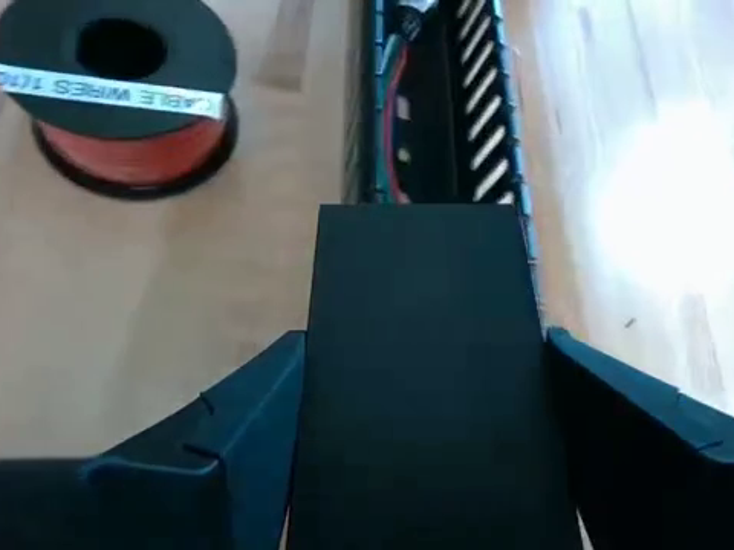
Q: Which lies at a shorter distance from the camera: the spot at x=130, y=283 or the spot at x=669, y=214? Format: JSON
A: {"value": "spot at x=130, y=283"}
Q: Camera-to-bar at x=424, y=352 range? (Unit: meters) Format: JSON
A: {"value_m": 0.096}
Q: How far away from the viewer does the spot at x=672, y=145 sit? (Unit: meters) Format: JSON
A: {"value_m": 0.244}
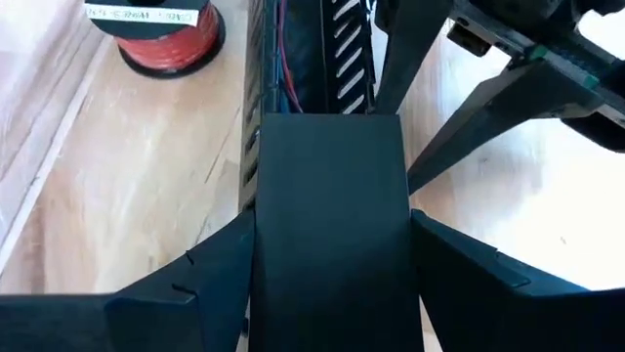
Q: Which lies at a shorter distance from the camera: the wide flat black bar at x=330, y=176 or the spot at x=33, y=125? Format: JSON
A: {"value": "wide flat black bar at x=330, y=176"}
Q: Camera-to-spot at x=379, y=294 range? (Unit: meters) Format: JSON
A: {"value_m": 0.090}
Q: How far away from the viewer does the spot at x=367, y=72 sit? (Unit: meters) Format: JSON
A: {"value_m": 0.149}
